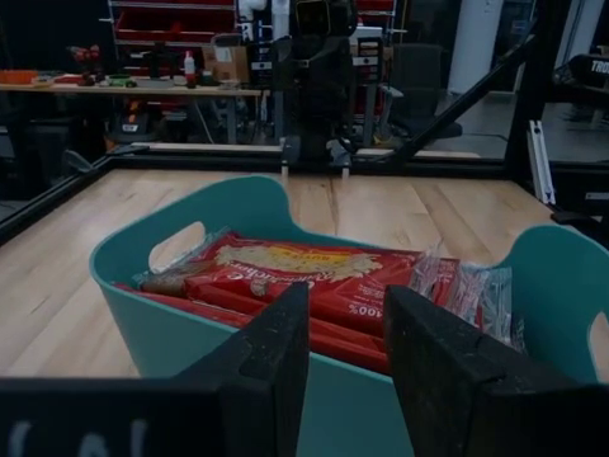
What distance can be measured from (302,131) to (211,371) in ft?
2.263

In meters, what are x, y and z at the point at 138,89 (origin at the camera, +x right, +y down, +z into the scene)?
(-1.130, -0.949, 2.831)

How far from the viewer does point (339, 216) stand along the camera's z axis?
569 millimetres

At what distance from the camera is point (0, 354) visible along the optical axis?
1.035 feet

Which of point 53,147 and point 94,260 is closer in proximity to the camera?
point 94,260

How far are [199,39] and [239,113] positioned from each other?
2.404 feet

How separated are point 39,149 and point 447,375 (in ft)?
10.901

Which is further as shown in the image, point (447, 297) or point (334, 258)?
point (334, 258)

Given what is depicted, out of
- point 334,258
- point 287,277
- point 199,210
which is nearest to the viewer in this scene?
point 287,277

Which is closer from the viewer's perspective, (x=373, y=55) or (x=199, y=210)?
(x=199, y=210)

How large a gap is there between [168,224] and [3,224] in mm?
326

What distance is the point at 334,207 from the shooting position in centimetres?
59.7

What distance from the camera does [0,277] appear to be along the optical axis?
415 millimetres

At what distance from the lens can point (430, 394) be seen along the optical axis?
0.074m

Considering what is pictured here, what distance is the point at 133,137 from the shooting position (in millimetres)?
2806

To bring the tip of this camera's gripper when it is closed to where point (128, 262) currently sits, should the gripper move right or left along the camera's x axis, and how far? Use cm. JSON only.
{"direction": "left", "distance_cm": 12.2}

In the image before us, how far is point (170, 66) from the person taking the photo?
330.0cm

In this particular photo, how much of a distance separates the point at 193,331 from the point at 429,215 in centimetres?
45.8

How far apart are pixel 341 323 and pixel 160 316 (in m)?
0.089

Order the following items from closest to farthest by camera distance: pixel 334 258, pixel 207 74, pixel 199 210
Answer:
pixel 334 258, pixel 199 210, pixel 207 74

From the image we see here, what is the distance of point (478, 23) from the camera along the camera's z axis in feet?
13.300

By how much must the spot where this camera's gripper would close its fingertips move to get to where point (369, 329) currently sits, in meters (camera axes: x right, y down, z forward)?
(0.020, 0.030, 0.094)

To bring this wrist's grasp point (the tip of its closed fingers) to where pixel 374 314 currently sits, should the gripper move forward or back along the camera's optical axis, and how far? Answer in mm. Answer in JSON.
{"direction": "forward", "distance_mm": 98}

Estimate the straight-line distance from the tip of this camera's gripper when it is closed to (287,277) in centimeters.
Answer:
14.1

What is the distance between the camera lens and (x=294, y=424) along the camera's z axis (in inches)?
3.09

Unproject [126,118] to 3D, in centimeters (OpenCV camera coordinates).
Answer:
(-123.1, -75.8, 286.5)

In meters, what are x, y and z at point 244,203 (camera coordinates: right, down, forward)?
(-0.050, -0.021, 0.344)
